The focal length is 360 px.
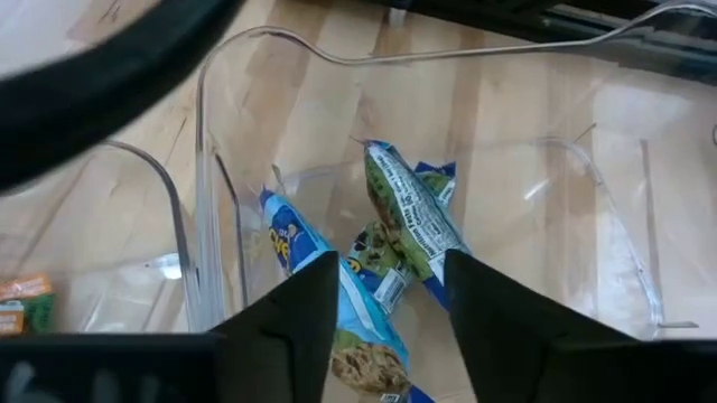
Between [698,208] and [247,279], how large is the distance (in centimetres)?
30.7

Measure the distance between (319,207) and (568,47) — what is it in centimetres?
24.5

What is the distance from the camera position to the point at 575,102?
0.276 meters

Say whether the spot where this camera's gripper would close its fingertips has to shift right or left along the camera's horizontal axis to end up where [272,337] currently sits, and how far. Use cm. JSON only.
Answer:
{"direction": "left", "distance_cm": 2.4}

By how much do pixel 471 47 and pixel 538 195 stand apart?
131 millimetres

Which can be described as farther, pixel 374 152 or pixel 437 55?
pixel 437 55

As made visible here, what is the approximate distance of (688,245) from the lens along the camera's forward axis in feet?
0.784

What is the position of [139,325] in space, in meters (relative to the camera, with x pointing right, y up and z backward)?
(-0.120, -0.065, -0.195)

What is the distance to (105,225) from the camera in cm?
21.4

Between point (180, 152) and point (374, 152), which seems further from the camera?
point (180, 152)

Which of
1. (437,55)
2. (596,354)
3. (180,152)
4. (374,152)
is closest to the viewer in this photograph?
(596,354)

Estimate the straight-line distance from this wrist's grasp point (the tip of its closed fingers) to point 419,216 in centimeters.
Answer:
8.3

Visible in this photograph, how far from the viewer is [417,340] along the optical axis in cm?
20.3

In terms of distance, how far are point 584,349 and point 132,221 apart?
0.237m

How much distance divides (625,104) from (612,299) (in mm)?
157

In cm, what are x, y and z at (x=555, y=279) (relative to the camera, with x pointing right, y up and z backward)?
(12.0, -4.6, -22.3)

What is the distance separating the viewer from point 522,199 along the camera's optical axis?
0.241 m

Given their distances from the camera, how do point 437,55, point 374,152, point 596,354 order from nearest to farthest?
point 596,354
point 374,152
point 437,55

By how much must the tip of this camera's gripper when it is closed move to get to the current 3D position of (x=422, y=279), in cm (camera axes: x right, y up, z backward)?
(2.1, -1.9, -7.5)

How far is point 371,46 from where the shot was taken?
28.1 cm

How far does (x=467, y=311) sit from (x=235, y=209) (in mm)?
173

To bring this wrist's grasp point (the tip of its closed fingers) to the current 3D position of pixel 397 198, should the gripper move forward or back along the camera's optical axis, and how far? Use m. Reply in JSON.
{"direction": "forward", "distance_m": 0.082}

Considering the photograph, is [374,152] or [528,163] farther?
[528,163]

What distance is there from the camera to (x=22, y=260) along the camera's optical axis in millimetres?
203

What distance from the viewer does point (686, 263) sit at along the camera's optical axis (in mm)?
234

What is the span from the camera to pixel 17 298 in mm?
193

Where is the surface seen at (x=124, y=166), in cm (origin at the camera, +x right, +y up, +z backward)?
(-15.1, 2.5, -22.9)
